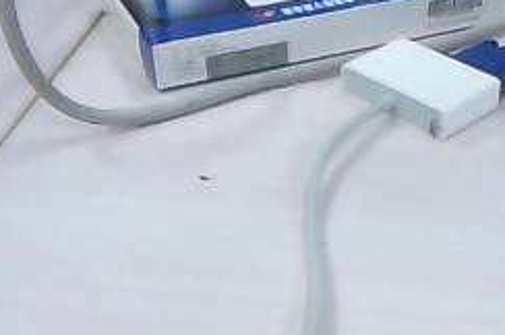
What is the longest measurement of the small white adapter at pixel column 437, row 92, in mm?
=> Looks like 61mm.
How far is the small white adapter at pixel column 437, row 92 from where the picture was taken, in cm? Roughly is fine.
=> It's about 39cm away.
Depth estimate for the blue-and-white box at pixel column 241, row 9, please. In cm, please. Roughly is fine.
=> 43cm or so.
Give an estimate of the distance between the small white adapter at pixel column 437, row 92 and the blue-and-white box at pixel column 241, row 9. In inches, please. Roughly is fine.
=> They're about 4in apart.
